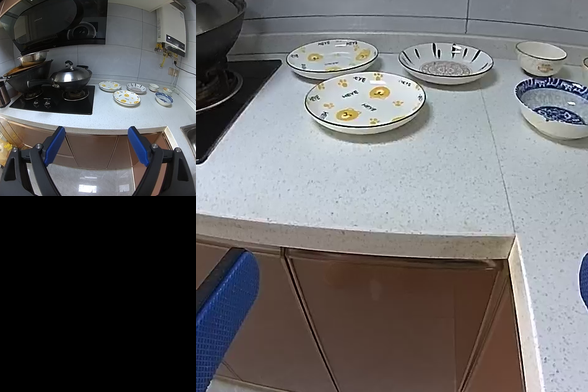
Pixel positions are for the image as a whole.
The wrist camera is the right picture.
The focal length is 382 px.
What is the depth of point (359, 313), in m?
0.554
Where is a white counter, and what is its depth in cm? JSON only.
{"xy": [387, 183], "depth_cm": 49.6}
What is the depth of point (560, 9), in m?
0.837
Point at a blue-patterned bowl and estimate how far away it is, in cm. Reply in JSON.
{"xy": [563, 108], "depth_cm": 66.5}
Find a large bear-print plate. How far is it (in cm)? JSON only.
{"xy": [364, 102], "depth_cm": 67.8}
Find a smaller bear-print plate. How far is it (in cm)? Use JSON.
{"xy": [332, 57], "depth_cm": 85.5}
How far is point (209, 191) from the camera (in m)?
0.465
